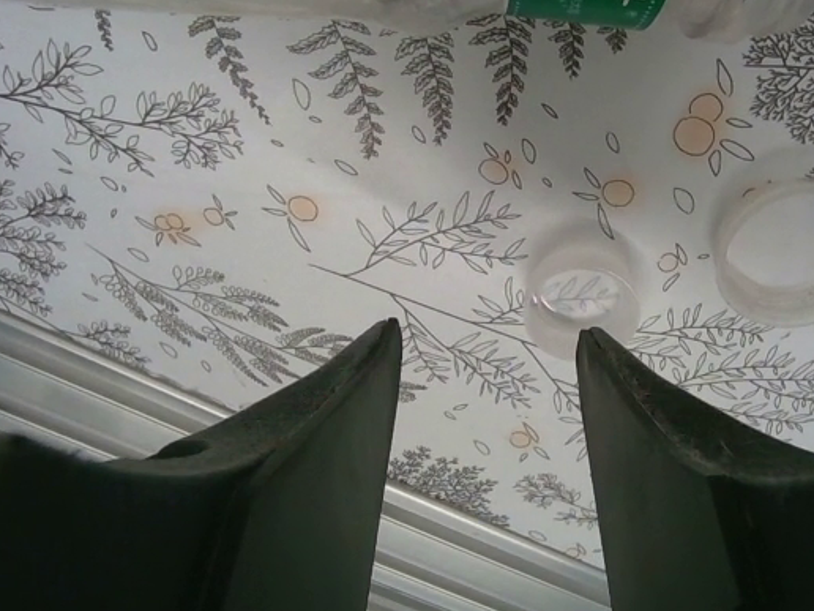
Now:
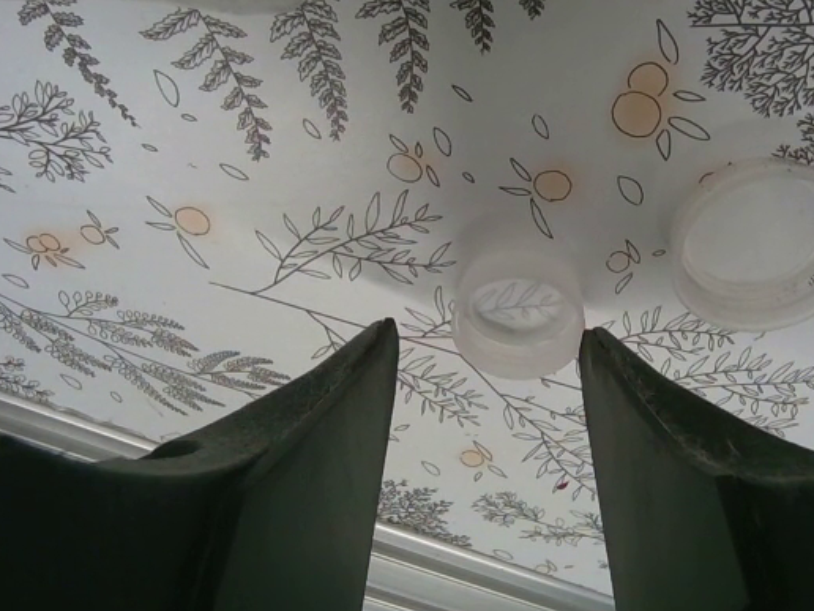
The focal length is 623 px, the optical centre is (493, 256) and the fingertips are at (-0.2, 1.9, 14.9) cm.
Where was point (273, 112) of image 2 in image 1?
[388, 119]
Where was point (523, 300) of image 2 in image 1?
[582, 292]
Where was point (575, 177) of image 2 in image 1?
[637, 187]
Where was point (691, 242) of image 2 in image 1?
[733, 247]
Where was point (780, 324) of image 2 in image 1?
[804, 325]
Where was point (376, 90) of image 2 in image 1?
[477, 105]
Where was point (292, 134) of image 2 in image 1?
[401, 138]
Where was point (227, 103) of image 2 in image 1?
[350, 109]
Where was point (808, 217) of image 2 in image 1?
out of view
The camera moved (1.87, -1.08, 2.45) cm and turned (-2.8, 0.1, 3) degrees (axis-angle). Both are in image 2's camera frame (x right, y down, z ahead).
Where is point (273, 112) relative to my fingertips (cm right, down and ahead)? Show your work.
In image 1: (388, 119)
Lens distortion: small
With the camera's turn undone = (388, 119) rotated by (2.8, -0.1, -3) degrees = (378, 92)
Shift in x = 378 − 273 = 105 px
Pixels from centre = 378 − 493 = -115 px
Depth = (focal length × move right − pixels from centre × move ahead) / shift = (623 × 1.87 − (-115) × 2.45) / 105 = (1165.01 − (-281.75)) / 105 = 1446.76 / 105 = 13.8 cm
Right of the camera = (x − centre x) × depth / focal length = (273 − 493) × 13.8 / 623 = -4.9 cm
Down from the camera = (y − centre y) × depth / focal length = (112 − 256) × 13.8 / 623 = -3.2 cm
Offset = (right, down, depth) − fingertips = (-4.9, -3.2, 13.8) − (-0.2, 1.9, 14.9) = (-4.7, -5.1, -1.1) cm
If I closed now, would that point be between the fingertips? no
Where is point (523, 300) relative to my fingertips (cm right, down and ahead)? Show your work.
In image 1: (582, 292)
Lens distortion: small
With the camera's turn undone = (582, 292) rotated by (2.8, -0.1, -3) degrees = (582, 257)
Shift in x = 582 − 523 = 59 px
Pixels from centre = 582 − 493 = 89 px
Depth = (focal length × move right − pixels from centre × move ahead) / shift = (623 × 1.87 − 89 × 2.45) / 59 = (1165.01 − 218.05) / 59 = 946.96 / 59 = 16.1 cm
Right of the camera = (x − centre x) × depth / focal length = (523 − 493) × 16.1 / 623 = 0.8 cm
Down from the camera = (y − centre y) × depth / focal length = (300 − 256) × 16.1 / 623 = 1.1 cm
Offset = (right, down, depth) − fingertips = (0.8, 1.1, 16.1) − (-0.2, 1.9, 14.9) = (1.0, -0.8, 1.2) cm
If I closed now, would that point be between the fingertips? maybe
